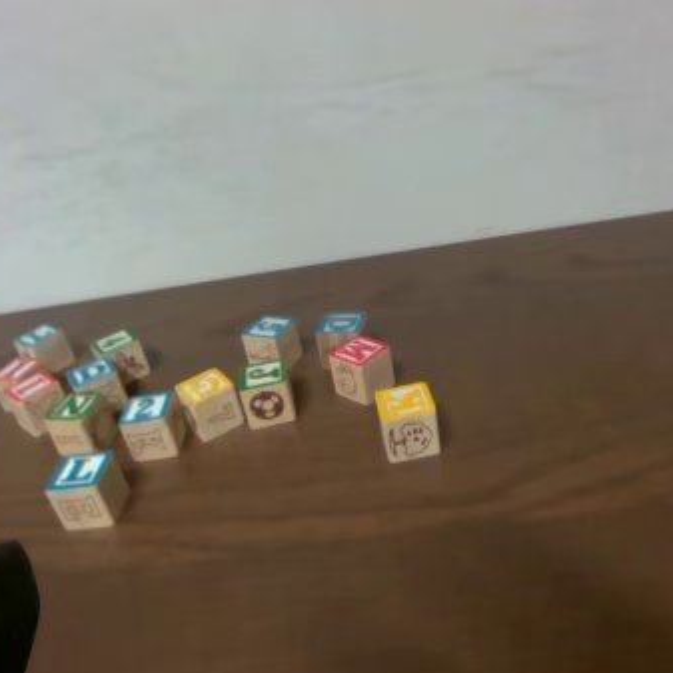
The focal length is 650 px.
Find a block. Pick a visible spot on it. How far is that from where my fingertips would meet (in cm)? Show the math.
Where the fingertips would meet: pixel (347, 594), depth ~ 9.5 cm
Block: pixel (86, 490), depth ~ 34.5 cm
Forward = object depth - fingertip depth = 34.5 - 9.5 = 25.0 cm
Right of the fingertips ~ -14.0 cm
Down from the fingertips ~ 3.7 cm
Total distance = sqrt(forward**2 + right**2 + down**2) = sqrt(25.0**2 + (-14.0)**2 + 3.7**2) = 28.9 cm
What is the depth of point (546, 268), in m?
0.540
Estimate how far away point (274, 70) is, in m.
0.537
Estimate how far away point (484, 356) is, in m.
0.446
